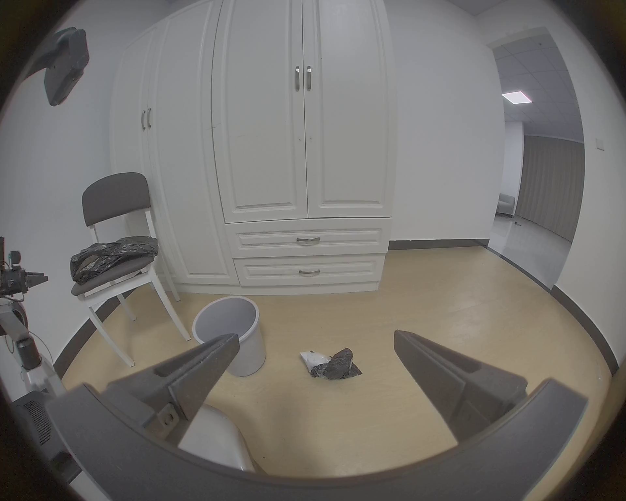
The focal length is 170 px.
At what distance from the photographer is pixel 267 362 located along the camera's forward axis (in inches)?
22.83

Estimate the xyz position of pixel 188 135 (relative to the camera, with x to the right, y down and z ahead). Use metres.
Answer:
(-0.561, -0.518, 0.558)

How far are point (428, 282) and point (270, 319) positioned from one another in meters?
1.030

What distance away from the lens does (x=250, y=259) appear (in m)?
0.839

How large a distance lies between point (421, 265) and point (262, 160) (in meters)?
1.304

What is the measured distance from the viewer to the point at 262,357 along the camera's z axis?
0.559m

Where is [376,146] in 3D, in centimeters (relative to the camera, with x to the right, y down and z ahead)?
(27.0, -44.0, 62.0)

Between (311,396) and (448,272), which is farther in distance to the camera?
(448,272)

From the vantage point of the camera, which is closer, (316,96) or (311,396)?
(311,396)

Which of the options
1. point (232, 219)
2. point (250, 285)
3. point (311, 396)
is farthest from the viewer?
point (250, 285)

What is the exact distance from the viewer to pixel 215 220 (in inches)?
29.26

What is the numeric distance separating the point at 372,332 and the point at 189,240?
102.9cm

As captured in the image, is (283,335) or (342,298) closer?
(283,335)

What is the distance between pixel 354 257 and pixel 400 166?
2.905 feet

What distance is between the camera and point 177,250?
0.806 m

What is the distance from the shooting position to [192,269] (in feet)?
2.832

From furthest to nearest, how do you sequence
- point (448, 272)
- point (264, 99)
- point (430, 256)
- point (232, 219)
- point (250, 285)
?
1. point (430, 256)
2. point (448, 272)
3. point (250, 285)
4. point (232, 219)
5. point (264, 99)

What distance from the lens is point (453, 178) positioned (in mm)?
1156

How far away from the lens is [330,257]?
83.9 cm

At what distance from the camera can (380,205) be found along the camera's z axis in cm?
73.4

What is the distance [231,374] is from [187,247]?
0.686 m

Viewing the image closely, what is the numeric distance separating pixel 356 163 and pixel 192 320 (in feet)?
3.676

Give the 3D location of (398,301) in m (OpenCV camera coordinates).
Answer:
(0.485, 0.284, 0.870)
